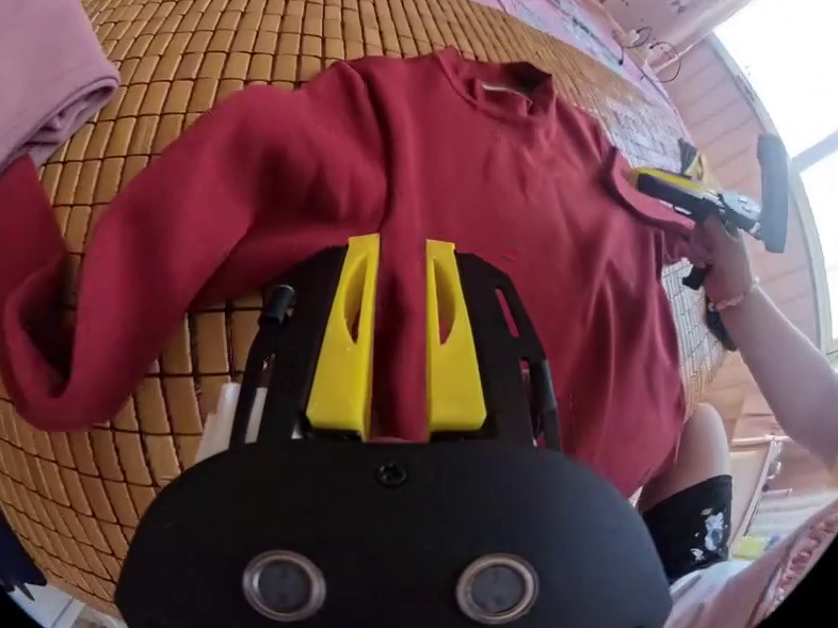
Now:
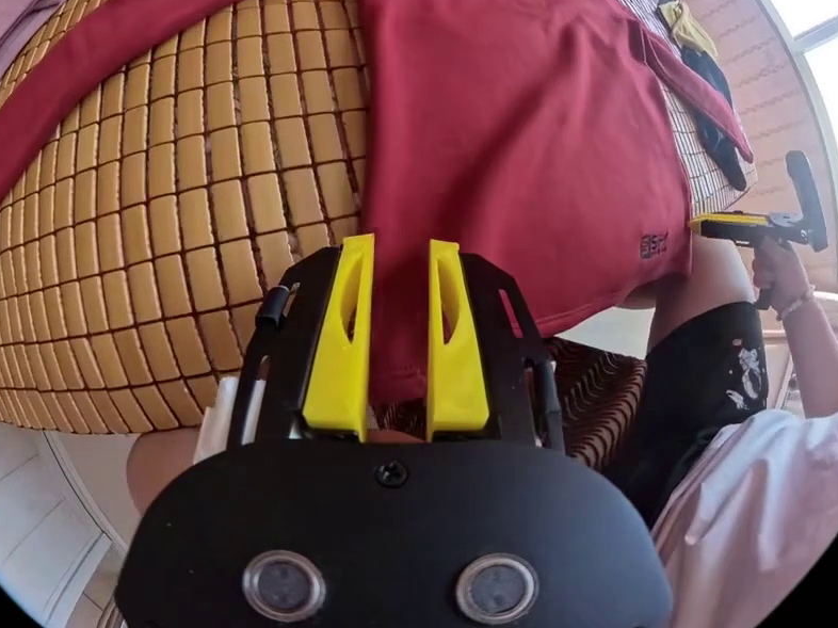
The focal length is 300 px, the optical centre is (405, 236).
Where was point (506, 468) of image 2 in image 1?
on the gripper
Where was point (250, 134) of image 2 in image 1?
hidden
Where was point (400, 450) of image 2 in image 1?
on the gripper
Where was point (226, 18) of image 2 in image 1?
hidden
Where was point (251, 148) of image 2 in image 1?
hidden
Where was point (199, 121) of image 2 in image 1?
hidden
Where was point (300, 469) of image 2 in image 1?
on the gripper
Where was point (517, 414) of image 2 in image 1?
on the gripper
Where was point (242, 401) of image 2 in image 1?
on the gripper
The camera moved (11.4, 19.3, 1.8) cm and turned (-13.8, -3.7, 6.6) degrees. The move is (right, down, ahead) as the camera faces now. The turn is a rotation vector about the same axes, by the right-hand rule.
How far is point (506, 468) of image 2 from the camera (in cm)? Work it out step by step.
In image 1: it moves with the camera, so can't triangulate
Depth ≈ 4.5 cm
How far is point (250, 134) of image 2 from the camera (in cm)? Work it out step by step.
In image 1: hidden, so can't triangulate
Depth ≈ 18.2 cm
